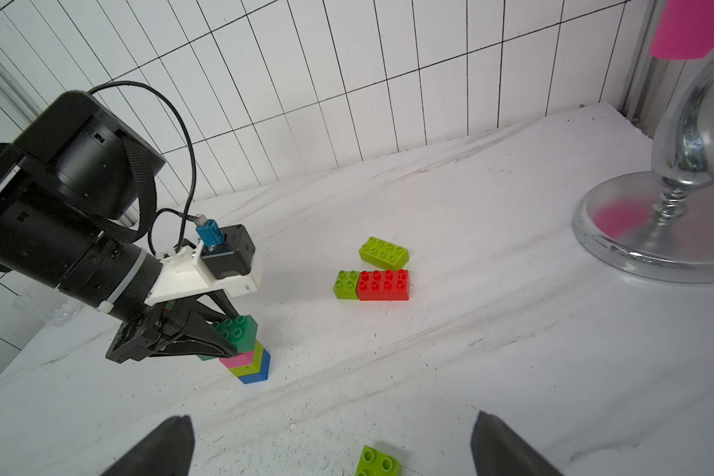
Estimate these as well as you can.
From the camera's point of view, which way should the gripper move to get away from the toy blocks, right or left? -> right
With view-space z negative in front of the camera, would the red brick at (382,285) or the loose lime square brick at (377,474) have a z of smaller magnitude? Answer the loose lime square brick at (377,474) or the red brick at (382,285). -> the loose lime square brick
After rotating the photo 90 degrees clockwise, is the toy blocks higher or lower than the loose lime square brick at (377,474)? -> higher
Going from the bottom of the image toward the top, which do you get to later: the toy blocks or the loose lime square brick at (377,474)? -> the toy blocks
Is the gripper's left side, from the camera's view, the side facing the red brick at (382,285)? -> no
